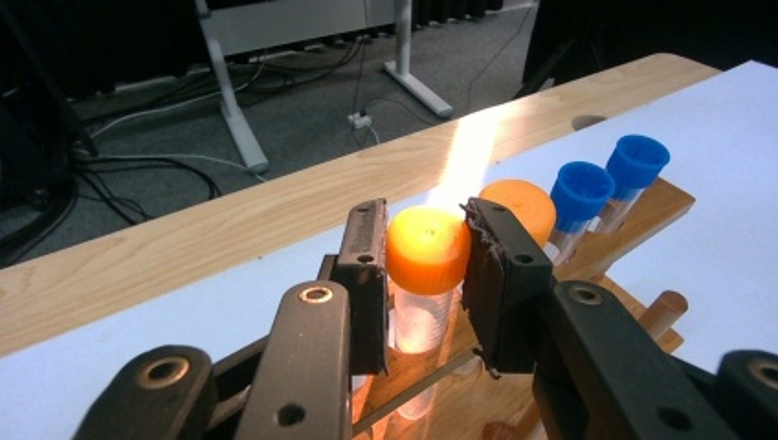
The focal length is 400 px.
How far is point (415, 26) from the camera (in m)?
2.214
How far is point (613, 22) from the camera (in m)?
1.258
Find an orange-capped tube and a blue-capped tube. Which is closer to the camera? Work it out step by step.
Orange-capped tube: pixel (514, 193), depth ~ 9.4 cm
Blue-capped tube: pixel (582, 191), depth ~ 12.2 cm
Depths: 9.4 < 12.2
Closer: orange-capped tube
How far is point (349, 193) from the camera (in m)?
0.330
